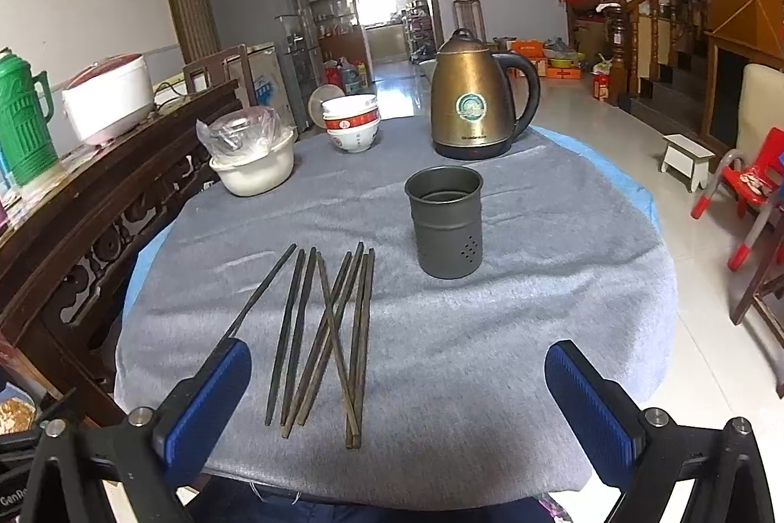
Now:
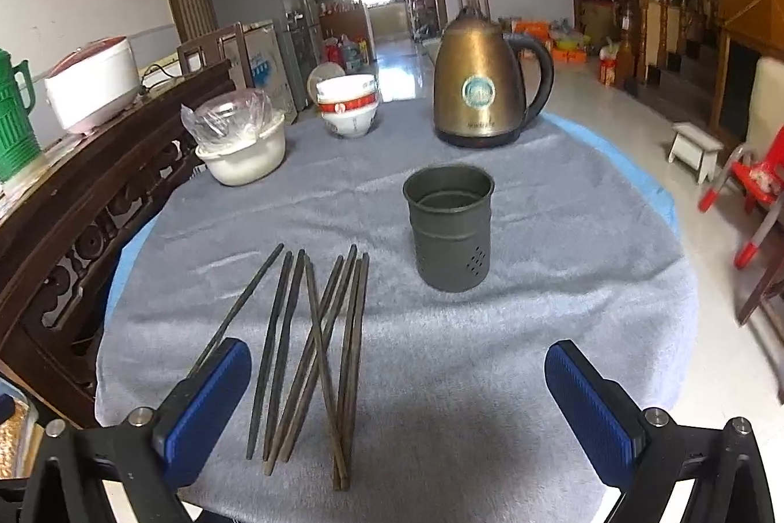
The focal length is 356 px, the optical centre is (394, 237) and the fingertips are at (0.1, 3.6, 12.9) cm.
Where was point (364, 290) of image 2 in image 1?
[370, 280]
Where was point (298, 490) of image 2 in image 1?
[313, 450]
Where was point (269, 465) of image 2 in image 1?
[286, 429]
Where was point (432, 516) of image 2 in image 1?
[437, 470]
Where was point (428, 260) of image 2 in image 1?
[427, 249]
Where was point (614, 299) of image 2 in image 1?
[596, 280]
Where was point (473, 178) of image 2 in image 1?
[464, 177]
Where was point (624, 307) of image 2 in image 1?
[605, 286]
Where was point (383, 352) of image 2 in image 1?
[388, 330]
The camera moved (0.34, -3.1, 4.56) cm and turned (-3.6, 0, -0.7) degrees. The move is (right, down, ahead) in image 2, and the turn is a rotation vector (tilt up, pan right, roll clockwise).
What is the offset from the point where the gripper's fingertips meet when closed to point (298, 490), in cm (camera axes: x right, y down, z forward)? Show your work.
Match in image 1: (313, 450)
Lens distortion: too large to triangulate
Estimated depth: about 20.2 cm
Right of the camera: about -7.0 cm
Down from the camera: about 18.3 cm
From the fingertips = (right, down, depth) - fingertips = (-7.0, 18.3, 20.2) - (0.1, 3.6, 12.9) = (-7.1, 14.7, 7.3) cm
Would closing now pinch that exact spot? no
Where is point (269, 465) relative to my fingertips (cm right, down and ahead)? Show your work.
Match in image 1: (286, 429)
Lens distortion: too large to triangulate
Estimated depth: about 21.7 cm
Right of the camera: about -9.5 cm
Down from the camera: about 17.2 cm
From the fingertips = (right, down, depth) - fingertips = (-9.5, 17.2, 21.7) - (0.1, 3.6, 12.9) = (-9.6, 13.6, 8.8) cm
Would closing now pinch that exact spot? no
